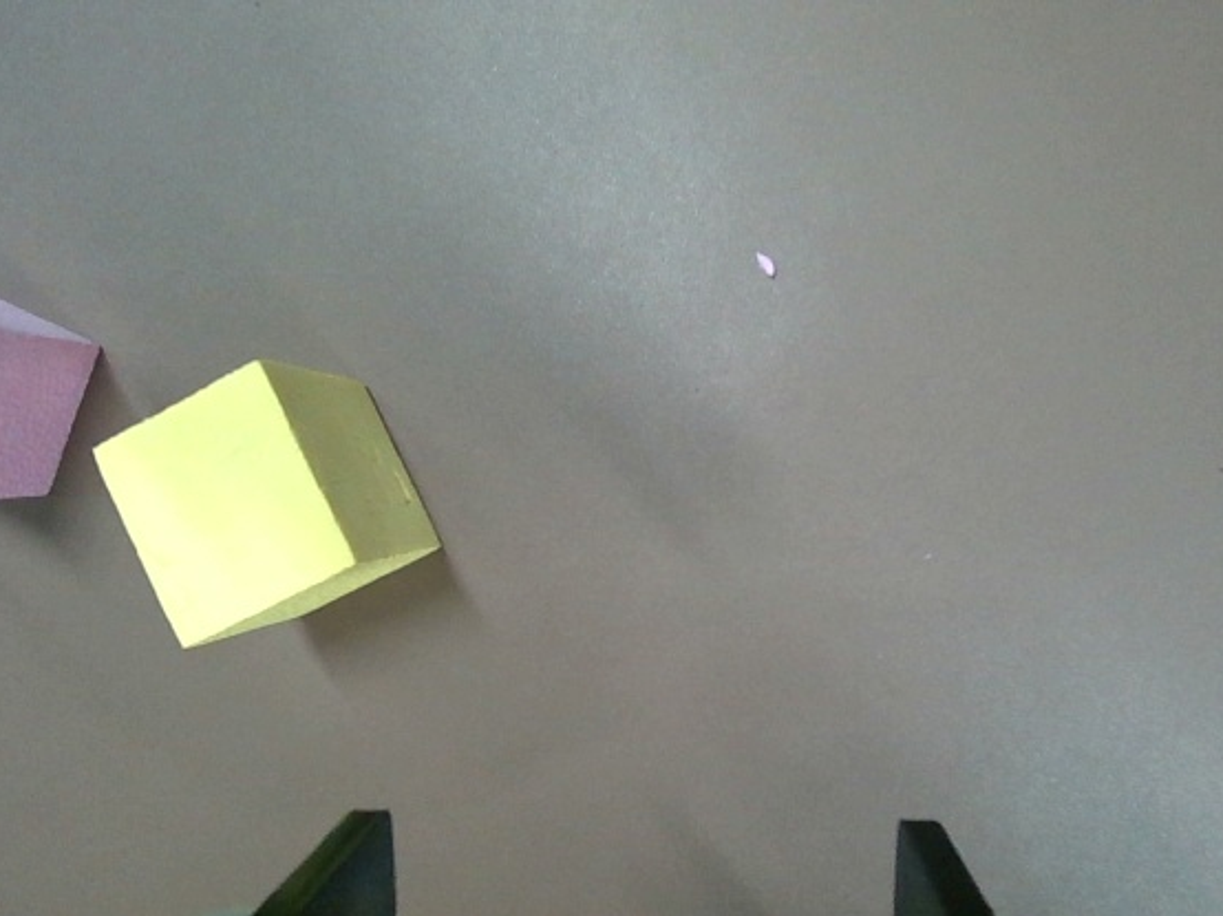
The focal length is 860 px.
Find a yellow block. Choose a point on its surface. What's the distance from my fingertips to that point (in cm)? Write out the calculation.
Where the fingertips would meet: pixel (646, 862), depth ≈ 16.4 cm
Yellow block: pixel (261, 497), depth ≈ 23.7 cm
Forward = object depth - fingertip depth = 23.7 - 16.4 = 7.3 cm
Right of the fingertips ≈ -11.2 cm
Down from the fingertips ≈ -7.4 cm
Straight-line distance = sqrt(forward^2 + right^2 + down^2) = sqrt(7.3^2 + (-11.2)^2 + (-7.4)^2) = 15.3 cm
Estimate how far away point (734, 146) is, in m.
0.27
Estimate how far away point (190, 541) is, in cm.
24.1
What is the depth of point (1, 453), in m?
0.28
